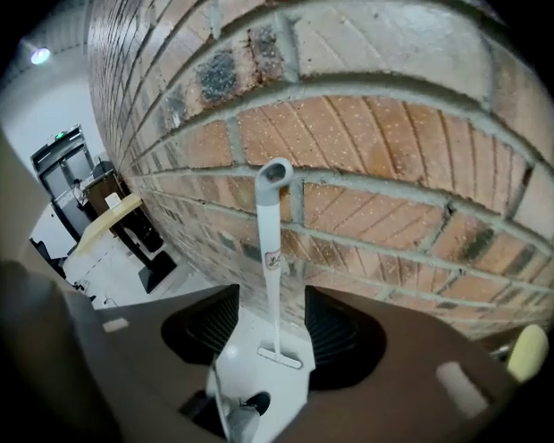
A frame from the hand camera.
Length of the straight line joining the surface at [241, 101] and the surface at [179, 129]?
Just about 11.6 cm.

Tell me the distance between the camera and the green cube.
I can't see the green cube here.

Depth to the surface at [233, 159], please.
Looks like 12.5 cm.

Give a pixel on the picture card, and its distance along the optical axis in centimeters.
I can't tell, because I don't see any picture card.

